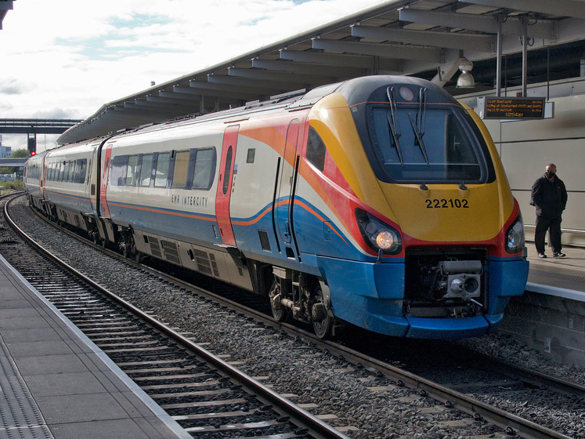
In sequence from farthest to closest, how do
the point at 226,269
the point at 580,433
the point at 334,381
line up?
the point at 226,269, the point at 334,381, the point at 580,433

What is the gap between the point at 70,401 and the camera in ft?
18.5

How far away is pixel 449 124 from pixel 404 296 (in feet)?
6.76

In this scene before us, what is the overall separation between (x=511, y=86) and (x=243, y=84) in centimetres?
696

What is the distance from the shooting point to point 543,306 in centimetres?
813

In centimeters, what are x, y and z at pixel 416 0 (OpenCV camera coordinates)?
(196, -347, 1131)

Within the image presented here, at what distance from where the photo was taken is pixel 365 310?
7.03 meters

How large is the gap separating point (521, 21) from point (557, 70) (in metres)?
3.76

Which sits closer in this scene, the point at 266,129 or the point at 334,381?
the point at 334,381

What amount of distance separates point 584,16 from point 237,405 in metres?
8.33

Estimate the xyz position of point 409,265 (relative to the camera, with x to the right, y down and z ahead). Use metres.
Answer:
(1.20, 0.47, 7.35)

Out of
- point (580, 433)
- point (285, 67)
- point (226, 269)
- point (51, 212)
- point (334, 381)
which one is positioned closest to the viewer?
point (580, 433)

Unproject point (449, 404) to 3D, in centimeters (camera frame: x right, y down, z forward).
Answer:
(133, 156, 604)

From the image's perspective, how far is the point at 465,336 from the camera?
7.06 meters

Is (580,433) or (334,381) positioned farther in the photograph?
(334,381)

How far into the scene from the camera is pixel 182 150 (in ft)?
39.8

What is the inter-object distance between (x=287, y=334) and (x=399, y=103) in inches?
124

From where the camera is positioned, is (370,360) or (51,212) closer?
(370,360)

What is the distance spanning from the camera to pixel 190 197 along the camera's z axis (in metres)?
11.5

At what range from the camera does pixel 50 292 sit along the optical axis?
42.0ft

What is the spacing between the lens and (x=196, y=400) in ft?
21.2

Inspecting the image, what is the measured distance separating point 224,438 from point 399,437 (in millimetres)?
1336

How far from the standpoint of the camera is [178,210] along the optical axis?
1210cm
